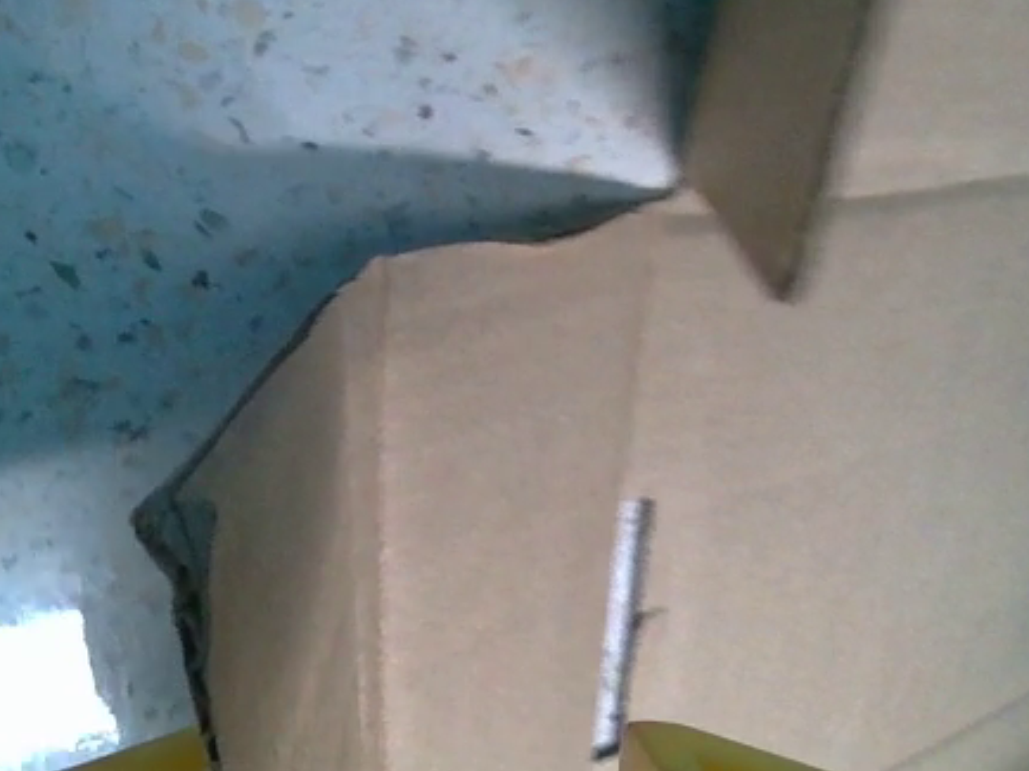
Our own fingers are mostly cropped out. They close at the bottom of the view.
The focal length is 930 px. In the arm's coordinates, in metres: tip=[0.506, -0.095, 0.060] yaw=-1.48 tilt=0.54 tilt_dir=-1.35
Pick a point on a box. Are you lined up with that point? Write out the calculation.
Box: pixel (916, 482)
Spot straight below the gripper: (336, 624)
Gap right in the image ≈ 0.143 m
Gap up in the image ≈ -0.023 m, ignoring height (the point only appears above the landing spot because of the viewpoint)
Image right, in the arm's axes = (cos(yaw), sin(yaw)) = (cos(-1.48), sin(-1.48)) = (0.091, -0.996)
Image up, in the arm's axes = (-sin(yaw), cos(yaw)) = (0.996, 0.091)
Move = gap right · image right + gap up · image up = 0.143 · (0.091, -0.996) + (-0.023) · (0.996, 0.091) = (-0.010, -0.145) m
New position = tip + move = (0.506, -0.095) + (-0.010, -0.145) = (0.496, -0.240) m
Distance to move = √((-0.010)² + (-0.145)²) = 0.145 m
Lined up (within 0.02 m)? 0.145 ≥ 0.02, so no
